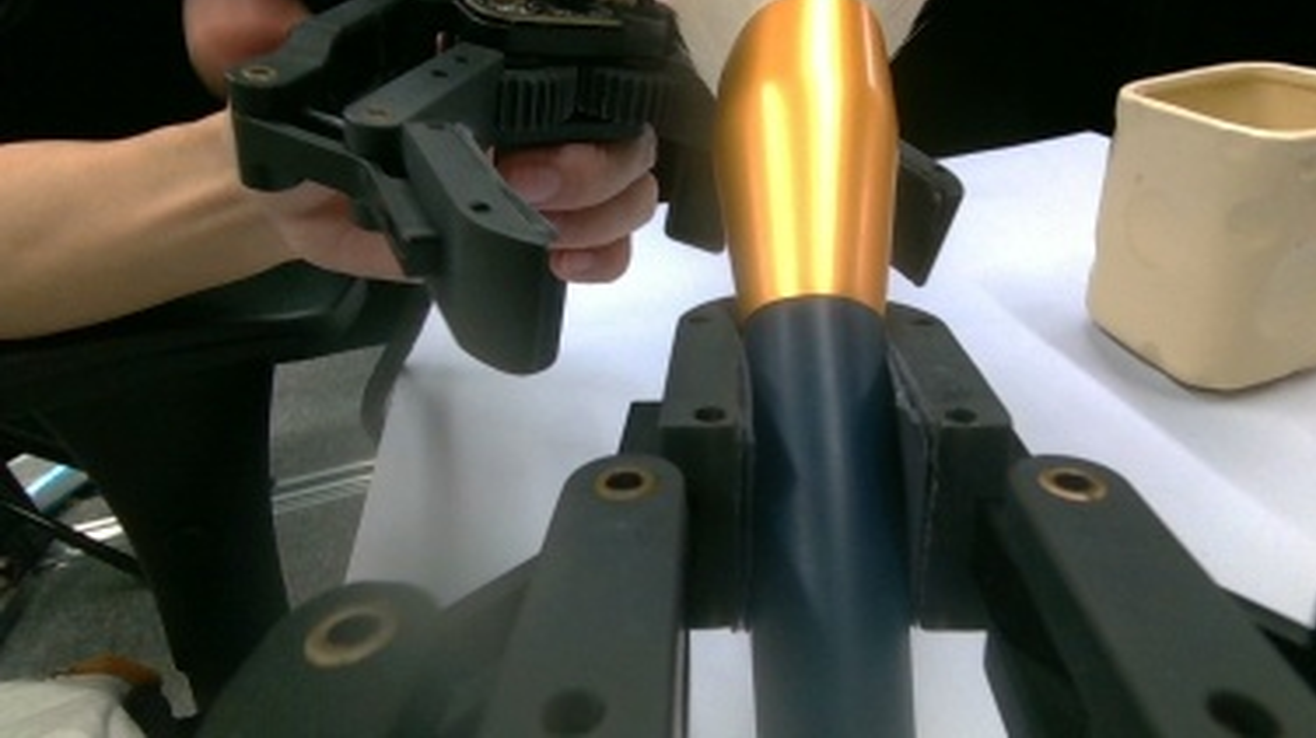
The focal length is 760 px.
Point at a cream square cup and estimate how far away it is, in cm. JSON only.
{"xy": [1251, 222], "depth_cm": 26.0}
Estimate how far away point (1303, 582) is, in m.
0.22
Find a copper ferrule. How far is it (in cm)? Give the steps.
Location: (806, 162)
Endpoints: (715, 152), (897, 152)
Size in the image = 897 - 715 = 182 px
Actual size ≈ 2.3 cm
Distance = focal length * actual size / size in the image = 760 * 2.3 / 182 = 9.6 cm
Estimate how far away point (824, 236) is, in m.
0.09
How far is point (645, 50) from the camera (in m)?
0.19
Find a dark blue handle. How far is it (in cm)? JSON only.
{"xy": [824, 491], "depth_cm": 7.6}
